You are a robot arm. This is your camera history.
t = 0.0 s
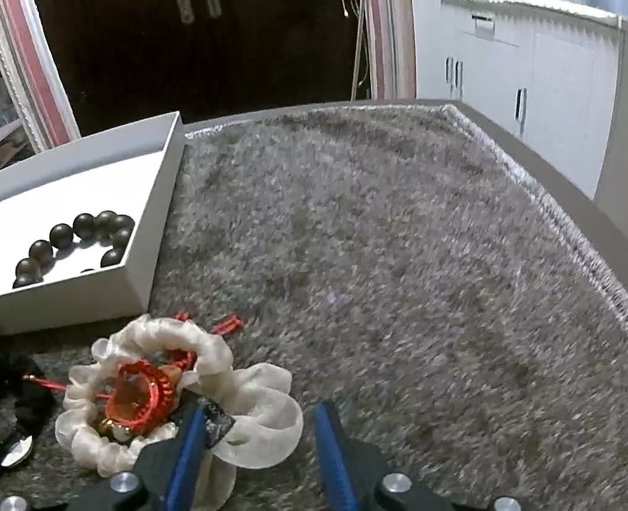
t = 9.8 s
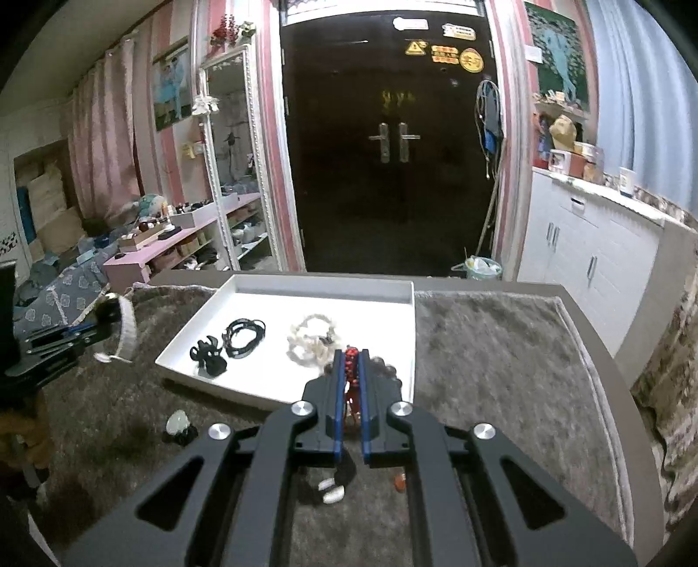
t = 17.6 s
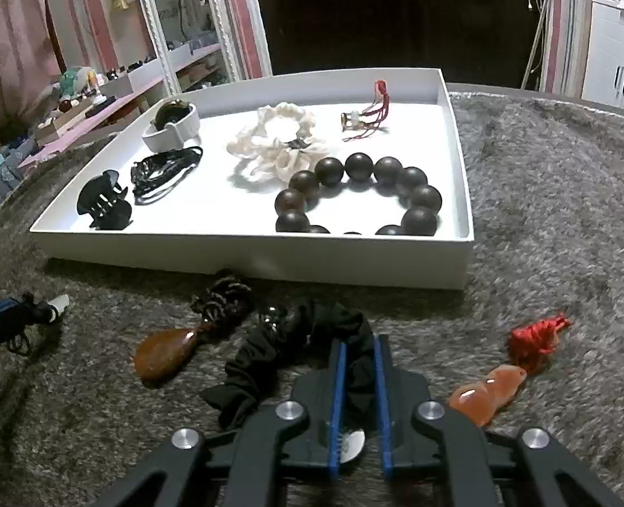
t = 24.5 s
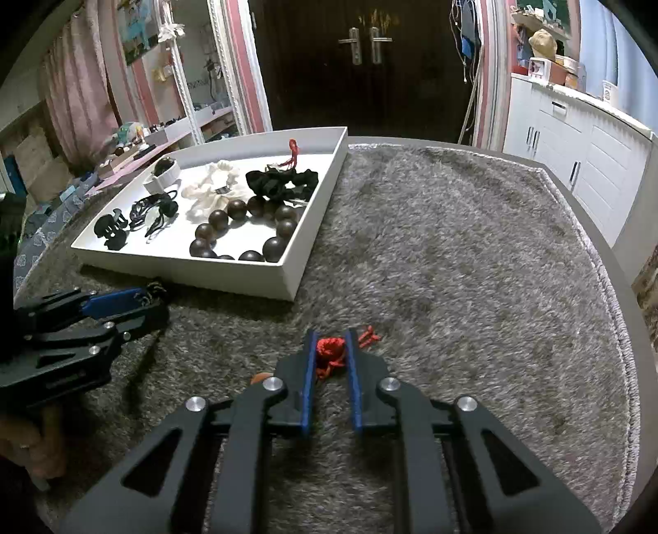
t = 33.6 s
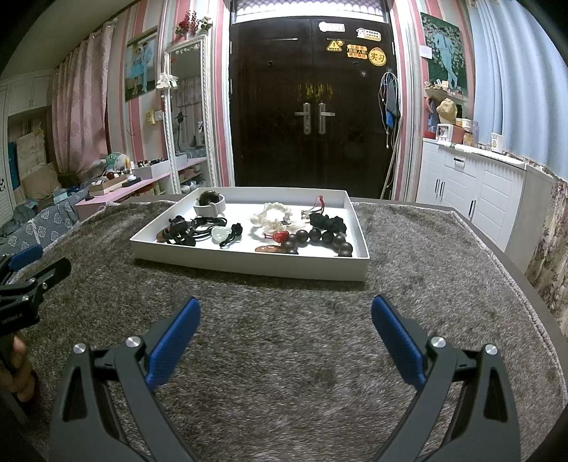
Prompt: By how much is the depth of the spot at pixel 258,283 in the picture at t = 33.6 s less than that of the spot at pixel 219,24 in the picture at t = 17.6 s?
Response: 0.975 meters

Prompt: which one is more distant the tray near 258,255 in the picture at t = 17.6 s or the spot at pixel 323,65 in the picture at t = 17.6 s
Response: The spot at pixel 323,65 in the picture at t = 17.6 s

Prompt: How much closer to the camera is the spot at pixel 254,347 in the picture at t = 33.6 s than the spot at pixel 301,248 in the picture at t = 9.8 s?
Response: 1.836 meters

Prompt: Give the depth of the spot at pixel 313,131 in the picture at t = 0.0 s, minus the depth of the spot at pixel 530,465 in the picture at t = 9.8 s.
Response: 0.299 meters

